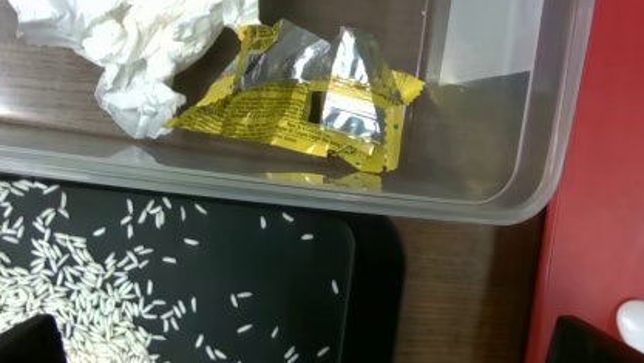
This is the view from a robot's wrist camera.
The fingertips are 13.9 cm off the table.
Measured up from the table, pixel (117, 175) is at 9.2 cm.
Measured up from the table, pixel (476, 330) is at 0.0 cm.
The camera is 23.1 cm above the table.
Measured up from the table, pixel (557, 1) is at 9.0 cm.
